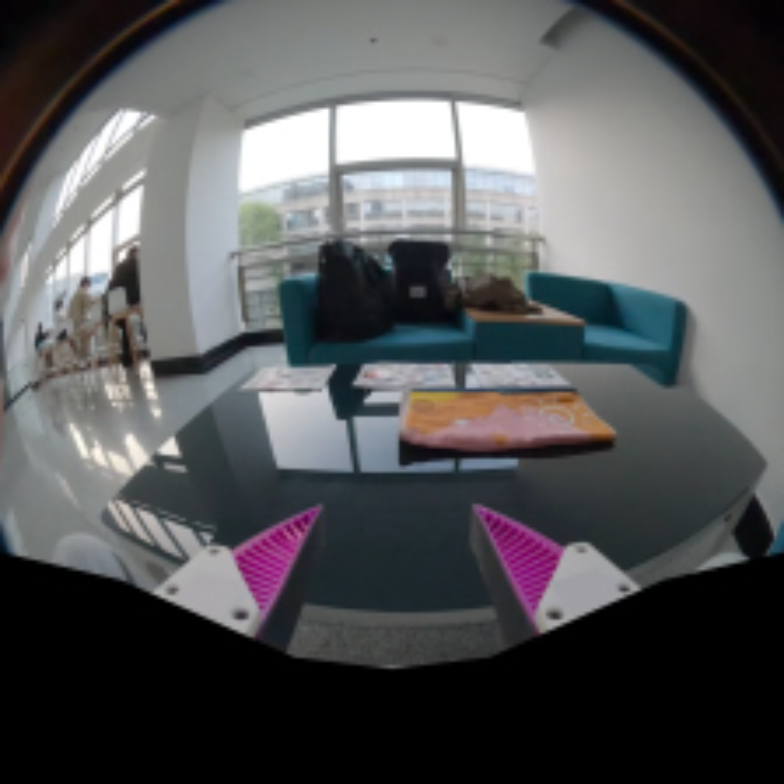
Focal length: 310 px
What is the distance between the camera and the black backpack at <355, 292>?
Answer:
approx. 41.9 in
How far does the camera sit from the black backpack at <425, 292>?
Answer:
approx. 55.4 in
